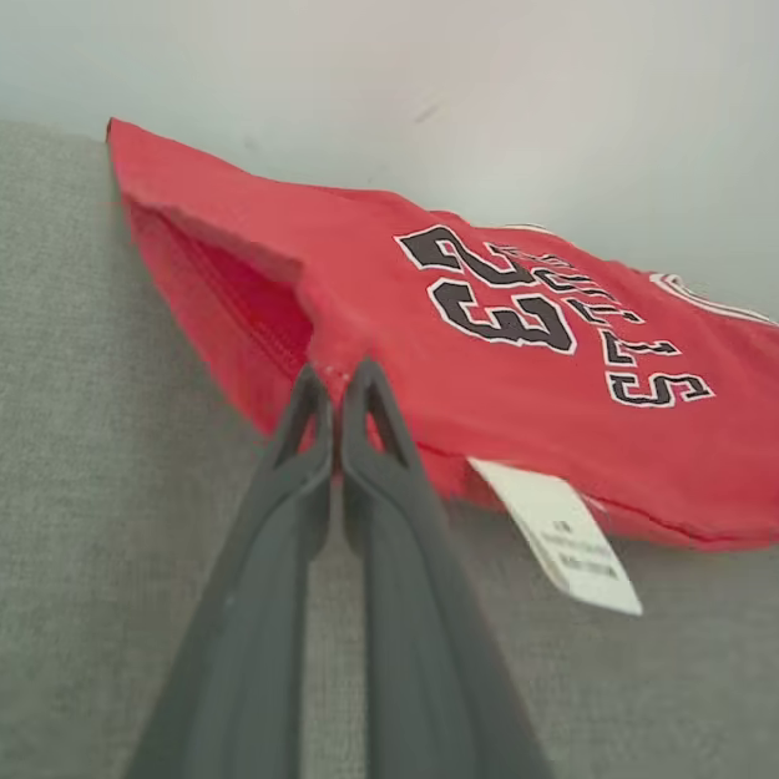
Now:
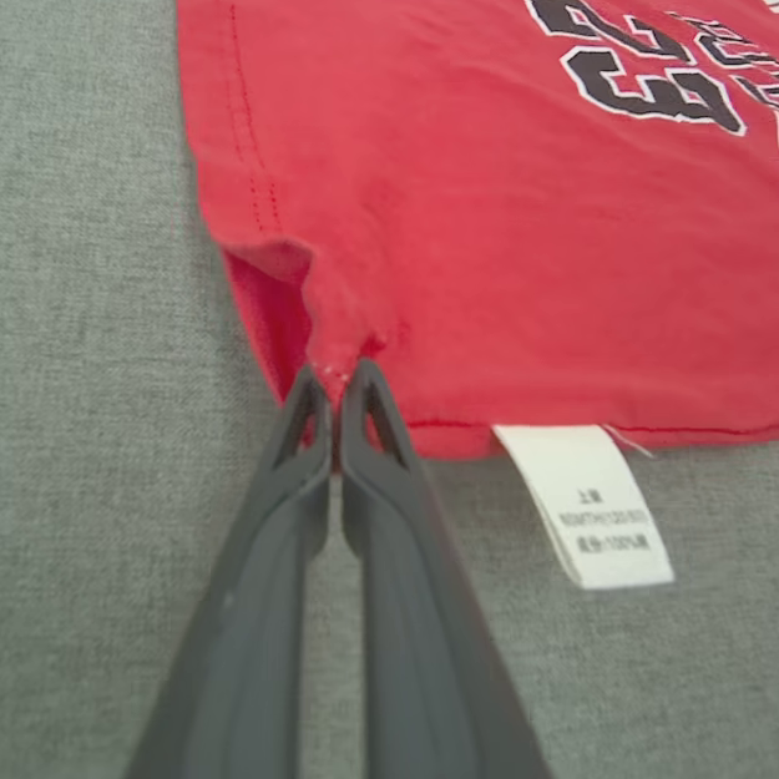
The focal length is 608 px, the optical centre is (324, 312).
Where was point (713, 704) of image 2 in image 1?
out of view
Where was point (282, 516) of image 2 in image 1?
on the gripper
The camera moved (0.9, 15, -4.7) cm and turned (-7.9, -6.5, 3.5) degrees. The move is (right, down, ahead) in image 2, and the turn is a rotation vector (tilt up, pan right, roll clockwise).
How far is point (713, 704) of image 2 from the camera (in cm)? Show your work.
In image 1: out of view, so can't triangulate
Estimated depth ≈ 12.2 cm
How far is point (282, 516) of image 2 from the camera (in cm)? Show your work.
In image 1: it moves with the camera, so can't triangulate
Estimated depth ≈ 6.9 cm
